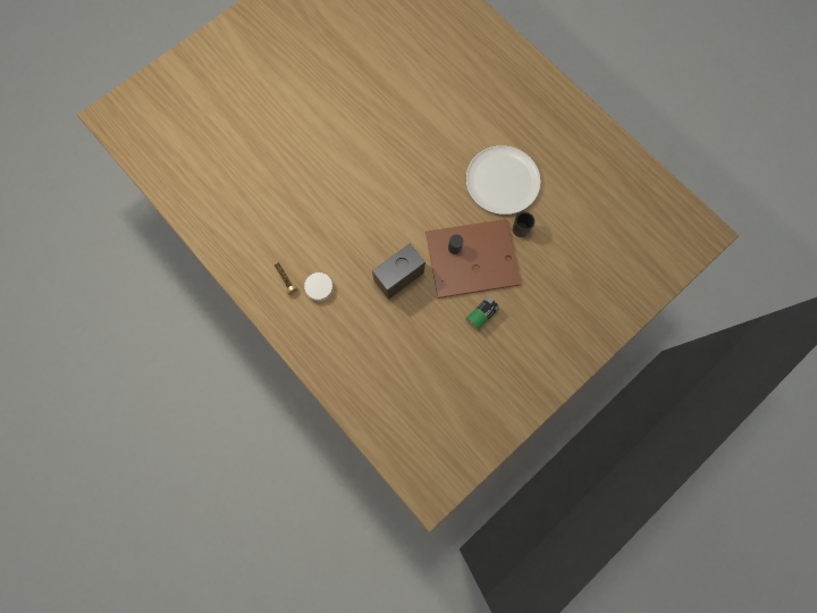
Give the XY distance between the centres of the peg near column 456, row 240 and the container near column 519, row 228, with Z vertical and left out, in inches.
5.6 in
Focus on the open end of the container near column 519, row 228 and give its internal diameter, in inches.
1.3 in
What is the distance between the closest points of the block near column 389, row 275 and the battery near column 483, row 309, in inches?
4.9 in
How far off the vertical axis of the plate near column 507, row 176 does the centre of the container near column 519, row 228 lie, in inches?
4.3 in
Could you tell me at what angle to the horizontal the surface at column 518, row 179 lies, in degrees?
0°
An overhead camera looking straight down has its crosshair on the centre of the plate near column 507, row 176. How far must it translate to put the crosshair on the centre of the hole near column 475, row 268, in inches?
7.9 in
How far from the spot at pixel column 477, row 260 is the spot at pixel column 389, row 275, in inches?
7.5 in
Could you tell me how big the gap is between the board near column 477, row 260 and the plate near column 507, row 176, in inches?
0.4 in
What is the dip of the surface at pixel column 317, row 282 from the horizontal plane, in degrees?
0°
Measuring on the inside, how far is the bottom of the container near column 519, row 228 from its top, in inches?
1.6 in
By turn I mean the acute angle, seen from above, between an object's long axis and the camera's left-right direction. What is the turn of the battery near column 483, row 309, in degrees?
45°
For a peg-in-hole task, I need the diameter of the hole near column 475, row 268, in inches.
0.7 in
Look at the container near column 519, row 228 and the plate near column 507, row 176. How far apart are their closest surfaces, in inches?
0.6 in
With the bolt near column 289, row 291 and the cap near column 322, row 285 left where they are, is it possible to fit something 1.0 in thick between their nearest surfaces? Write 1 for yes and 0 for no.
0
